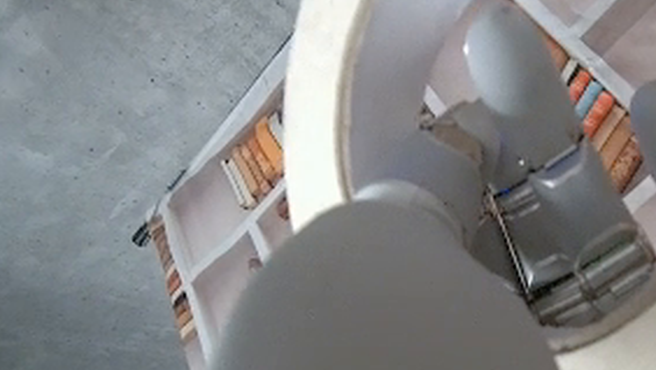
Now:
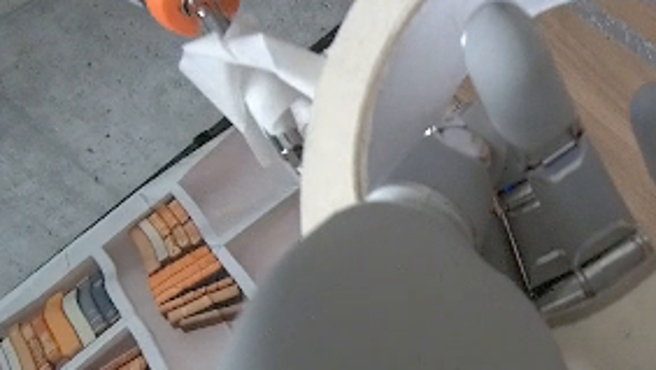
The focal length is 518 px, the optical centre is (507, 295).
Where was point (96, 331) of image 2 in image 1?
hidden
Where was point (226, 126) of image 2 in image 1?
out of view
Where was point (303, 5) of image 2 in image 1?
out of view
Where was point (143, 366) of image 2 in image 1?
hidden
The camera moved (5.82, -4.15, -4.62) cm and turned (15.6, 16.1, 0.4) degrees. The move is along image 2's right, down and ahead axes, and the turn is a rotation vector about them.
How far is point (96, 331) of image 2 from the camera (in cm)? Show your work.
Match in image 1: hidden, so can't triangulate
Depth ≈ 69.9 cm
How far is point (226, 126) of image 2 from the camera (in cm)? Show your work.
Match in image 1: out of view, so can't triangulate
Depth ≈ 83.3 cm
